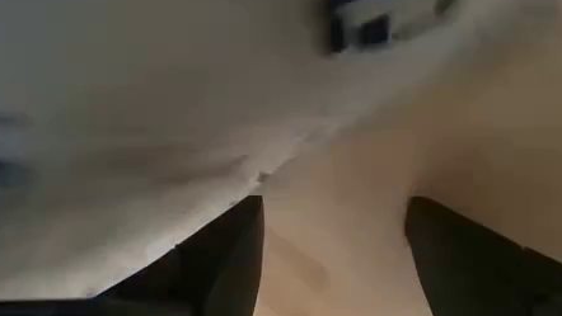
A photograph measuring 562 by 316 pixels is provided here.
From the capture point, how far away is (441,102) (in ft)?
0.324

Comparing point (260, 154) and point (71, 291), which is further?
point (71, 291)

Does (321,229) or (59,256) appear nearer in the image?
(321,229)

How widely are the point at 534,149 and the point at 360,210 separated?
4.5 cm

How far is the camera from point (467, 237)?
78 mm

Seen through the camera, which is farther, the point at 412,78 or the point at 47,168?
the point at 47,168

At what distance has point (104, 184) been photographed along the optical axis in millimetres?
139

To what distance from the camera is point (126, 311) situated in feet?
0.134

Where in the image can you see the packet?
[95, 74]

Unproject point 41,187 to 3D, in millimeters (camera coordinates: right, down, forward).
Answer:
(-78, 10, 140)

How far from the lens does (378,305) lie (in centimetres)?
11.1

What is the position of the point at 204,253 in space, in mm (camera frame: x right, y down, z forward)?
(-13, 17, 74)

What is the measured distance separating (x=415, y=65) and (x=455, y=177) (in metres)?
0.029

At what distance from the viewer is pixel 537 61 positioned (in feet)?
0.279

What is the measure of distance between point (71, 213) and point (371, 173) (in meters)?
0.100

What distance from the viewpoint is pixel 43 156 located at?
5.46 inches

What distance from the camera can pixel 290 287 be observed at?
0.409 ft
